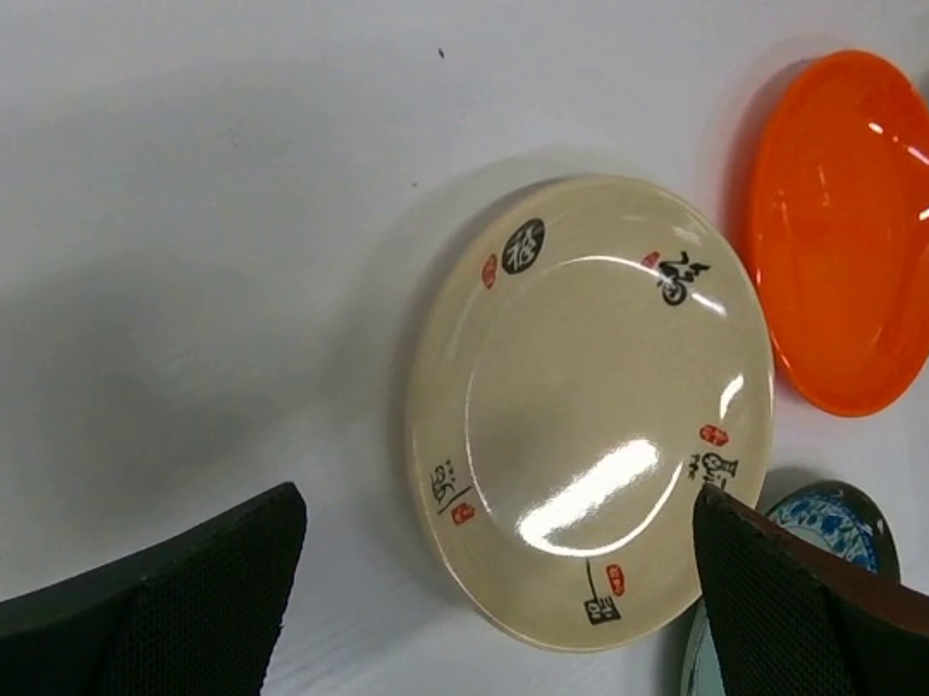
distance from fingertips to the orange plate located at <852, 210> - 0.232 m
